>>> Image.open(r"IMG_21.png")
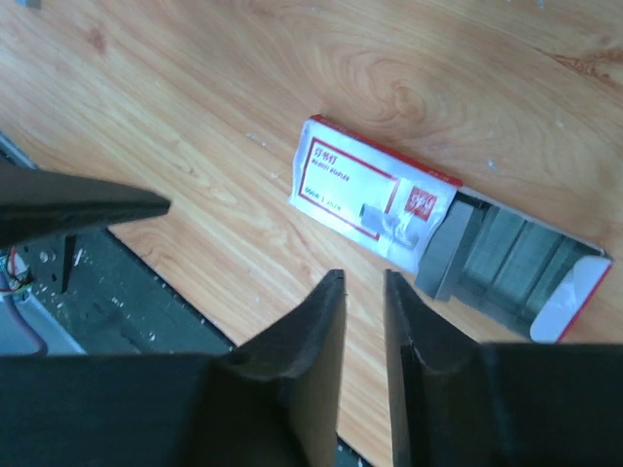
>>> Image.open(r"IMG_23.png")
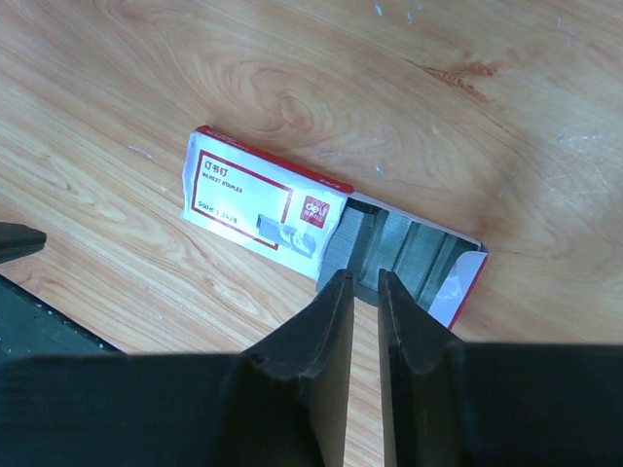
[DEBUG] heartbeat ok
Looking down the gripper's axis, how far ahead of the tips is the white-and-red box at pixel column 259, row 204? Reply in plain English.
It's 1.2 inches.
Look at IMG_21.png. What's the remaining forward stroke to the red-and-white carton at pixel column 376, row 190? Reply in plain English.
Close to 1.3 inches.
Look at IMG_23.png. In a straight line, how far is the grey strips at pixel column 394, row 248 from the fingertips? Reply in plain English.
Around 0.9 inches, I'd say.
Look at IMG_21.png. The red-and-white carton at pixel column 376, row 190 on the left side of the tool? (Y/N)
N.
